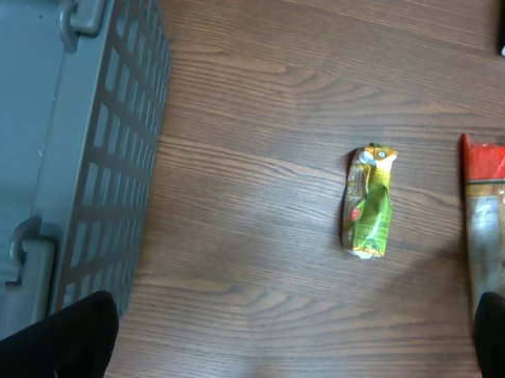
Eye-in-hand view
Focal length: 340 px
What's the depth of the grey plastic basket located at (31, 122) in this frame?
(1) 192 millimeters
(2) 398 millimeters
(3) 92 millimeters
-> (2) 398 millimeters
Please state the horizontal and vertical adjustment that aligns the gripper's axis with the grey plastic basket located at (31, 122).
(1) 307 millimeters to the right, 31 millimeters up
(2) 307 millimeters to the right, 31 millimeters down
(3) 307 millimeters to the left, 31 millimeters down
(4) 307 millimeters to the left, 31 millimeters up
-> (3) 307 millimeters to the left, 31 millimeters down
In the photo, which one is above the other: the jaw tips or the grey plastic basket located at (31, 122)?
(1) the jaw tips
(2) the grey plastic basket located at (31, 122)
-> (2) the grey plastic basket located at (31, 122)
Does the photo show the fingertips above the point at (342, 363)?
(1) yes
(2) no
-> (1) yes
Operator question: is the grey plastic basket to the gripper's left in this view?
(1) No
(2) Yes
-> (2) Yes
